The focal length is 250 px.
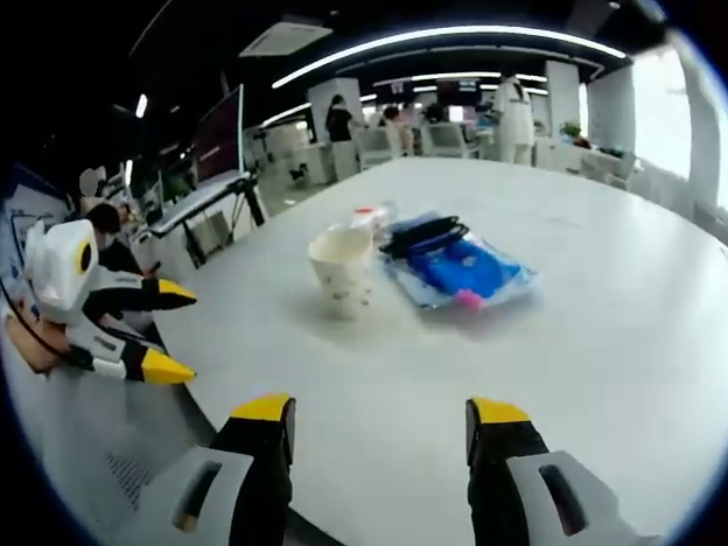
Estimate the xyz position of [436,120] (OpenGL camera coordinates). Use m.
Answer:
(0.779, 1.700, -2.278)

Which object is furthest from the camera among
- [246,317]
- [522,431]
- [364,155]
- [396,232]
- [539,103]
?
[539,103]

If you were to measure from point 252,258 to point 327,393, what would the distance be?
0.351m

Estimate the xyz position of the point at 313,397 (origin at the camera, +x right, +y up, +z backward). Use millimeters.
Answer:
(-46, -110, -197)

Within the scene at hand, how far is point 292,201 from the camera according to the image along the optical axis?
3.734m

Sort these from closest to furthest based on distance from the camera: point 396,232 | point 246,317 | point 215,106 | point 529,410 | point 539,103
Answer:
point 529,410, point 246,317, point 396,232, point 215,106, point 539,103

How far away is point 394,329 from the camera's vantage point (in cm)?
24.9

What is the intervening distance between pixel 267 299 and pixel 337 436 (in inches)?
8.94

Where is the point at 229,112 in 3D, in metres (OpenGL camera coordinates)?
(-0.346, 0.410, -0.461)

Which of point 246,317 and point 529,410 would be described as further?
point 246,317

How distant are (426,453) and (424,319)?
14.0cm

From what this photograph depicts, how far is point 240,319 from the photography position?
12.16 inches

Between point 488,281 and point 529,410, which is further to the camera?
point 488,281

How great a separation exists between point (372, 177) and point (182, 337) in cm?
74.0

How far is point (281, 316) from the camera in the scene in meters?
0.297

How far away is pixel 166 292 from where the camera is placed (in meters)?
0.195

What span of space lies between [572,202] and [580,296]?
1.374ft

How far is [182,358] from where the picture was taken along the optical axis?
259mm

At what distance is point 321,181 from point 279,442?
14.718 feet

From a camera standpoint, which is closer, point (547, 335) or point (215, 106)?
point (547, 335)

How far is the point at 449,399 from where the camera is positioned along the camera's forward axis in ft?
0.565

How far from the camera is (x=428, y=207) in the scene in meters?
0.507

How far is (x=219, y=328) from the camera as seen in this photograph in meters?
0.300
